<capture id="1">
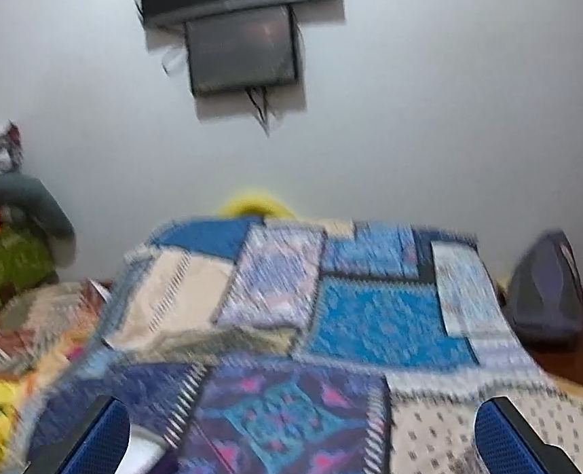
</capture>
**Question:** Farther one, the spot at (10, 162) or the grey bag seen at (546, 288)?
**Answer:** The spot at (10, 162) sits farther back.

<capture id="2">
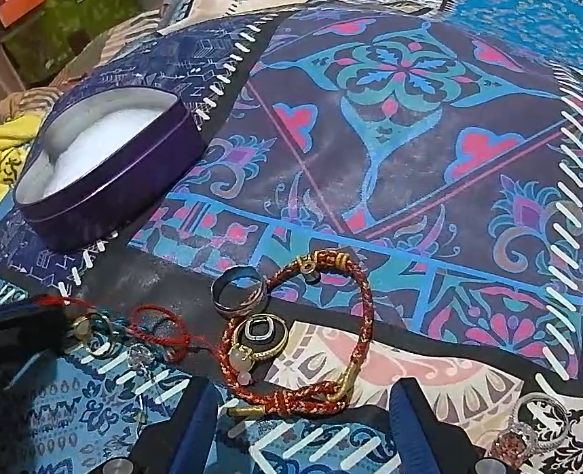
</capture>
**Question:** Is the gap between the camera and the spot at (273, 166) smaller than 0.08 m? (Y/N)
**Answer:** N

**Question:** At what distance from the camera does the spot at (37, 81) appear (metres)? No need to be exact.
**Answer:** Depth: 1.5 m.

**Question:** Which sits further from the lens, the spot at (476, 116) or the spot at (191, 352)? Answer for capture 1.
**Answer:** Probably the spot at (476, 116).

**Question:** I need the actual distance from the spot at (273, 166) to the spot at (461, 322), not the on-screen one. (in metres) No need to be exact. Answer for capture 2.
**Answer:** Best guess: 0.1 m.

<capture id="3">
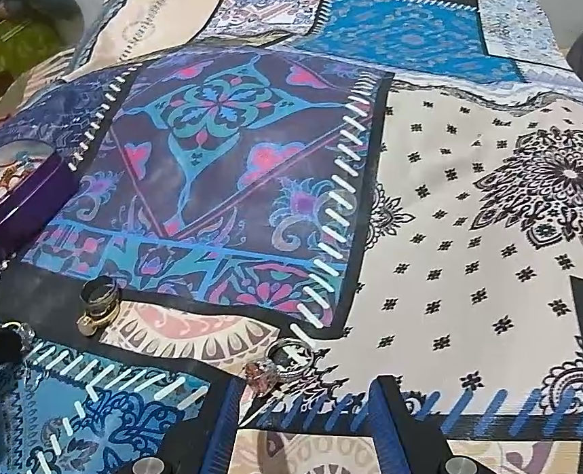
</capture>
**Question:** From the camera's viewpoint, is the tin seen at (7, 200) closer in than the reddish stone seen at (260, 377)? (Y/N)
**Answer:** N

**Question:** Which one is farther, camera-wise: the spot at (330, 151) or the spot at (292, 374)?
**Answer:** It would be the spot at (330, 151).

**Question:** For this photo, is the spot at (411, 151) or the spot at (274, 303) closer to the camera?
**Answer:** The spot at (274, 303) is nearer the lens.

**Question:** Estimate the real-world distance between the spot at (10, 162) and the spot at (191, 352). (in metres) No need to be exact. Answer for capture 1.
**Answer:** They're about 1.6 m apart.

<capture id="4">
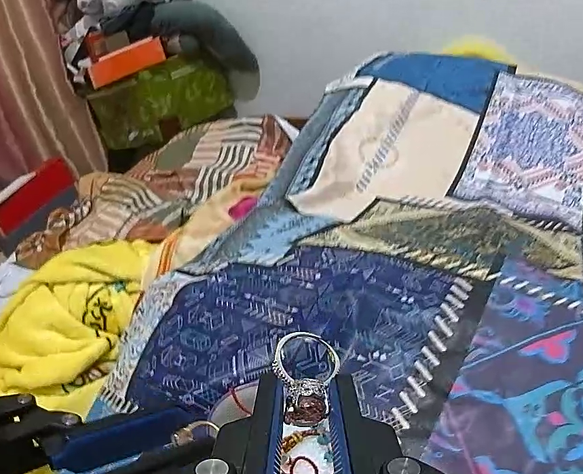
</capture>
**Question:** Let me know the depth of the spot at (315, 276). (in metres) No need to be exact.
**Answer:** 0.3 m.

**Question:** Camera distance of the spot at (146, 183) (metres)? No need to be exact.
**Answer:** The spot at (146, 183) sits about 1.0 m away.

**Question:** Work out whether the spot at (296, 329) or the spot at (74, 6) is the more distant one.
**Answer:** The spot at (74, 6) is the more distant one.

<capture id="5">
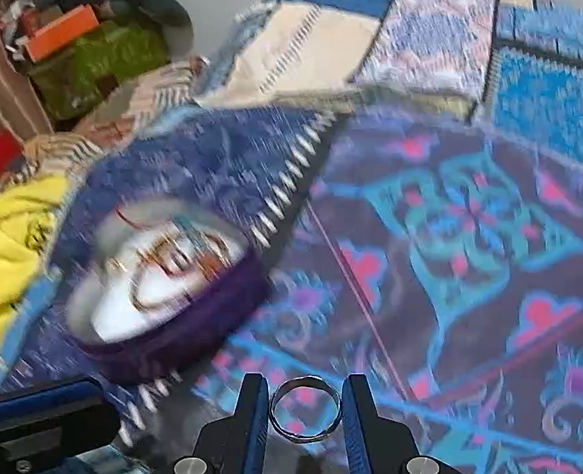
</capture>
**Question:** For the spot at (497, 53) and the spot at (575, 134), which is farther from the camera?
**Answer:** The spot at (497, 53) is further.

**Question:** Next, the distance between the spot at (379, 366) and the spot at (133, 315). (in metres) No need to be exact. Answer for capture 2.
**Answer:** Estimated: 0.1 m.

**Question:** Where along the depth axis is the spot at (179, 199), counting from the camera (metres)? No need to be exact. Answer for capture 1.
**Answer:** Roughly 1.7 m.

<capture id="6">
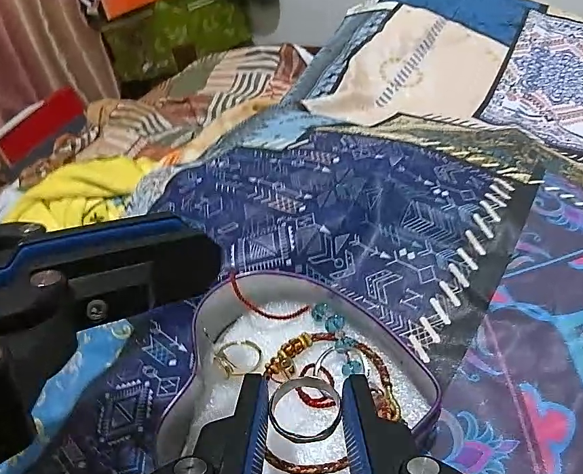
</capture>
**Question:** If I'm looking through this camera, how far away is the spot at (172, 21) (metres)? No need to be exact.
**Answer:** About 1.3 m.

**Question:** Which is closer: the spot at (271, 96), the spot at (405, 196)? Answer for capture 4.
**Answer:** The spot at (405, 196) is closer.

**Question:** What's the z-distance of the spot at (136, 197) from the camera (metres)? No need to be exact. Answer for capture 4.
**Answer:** Roughly 0.9 m from the viewpoint.

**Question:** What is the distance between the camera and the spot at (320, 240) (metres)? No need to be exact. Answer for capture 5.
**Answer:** 0.2 m from the camera.

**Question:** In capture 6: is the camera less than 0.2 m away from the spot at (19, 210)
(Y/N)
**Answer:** N

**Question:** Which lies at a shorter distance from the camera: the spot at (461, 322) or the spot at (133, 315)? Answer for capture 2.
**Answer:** That would be the spot at (461, 322).

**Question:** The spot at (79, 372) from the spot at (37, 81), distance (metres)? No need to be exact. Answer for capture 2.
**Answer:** About 1.8 m.

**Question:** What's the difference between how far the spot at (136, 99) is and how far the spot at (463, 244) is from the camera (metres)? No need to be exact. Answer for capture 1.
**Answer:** That's about 0.7 m.

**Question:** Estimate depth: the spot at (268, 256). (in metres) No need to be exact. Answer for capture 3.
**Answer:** About 0.2 m from the camera.

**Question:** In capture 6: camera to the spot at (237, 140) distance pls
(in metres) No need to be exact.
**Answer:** The depth is 0.3 m.

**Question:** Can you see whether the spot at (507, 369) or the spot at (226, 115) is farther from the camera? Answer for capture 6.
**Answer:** I think the spot at (226, 115).

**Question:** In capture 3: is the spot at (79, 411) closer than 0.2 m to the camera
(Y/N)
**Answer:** Y

